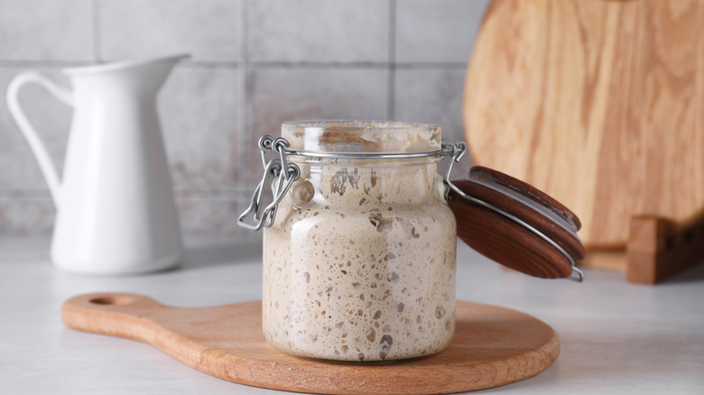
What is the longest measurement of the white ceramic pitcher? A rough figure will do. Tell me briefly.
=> Estimated 153 mm.
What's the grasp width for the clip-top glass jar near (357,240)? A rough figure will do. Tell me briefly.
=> Looks like 97 mm.
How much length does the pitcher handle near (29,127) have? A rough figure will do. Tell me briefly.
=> It comes to about 105 mm.
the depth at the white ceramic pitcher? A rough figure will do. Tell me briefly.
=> Its depth is about 908 mm.
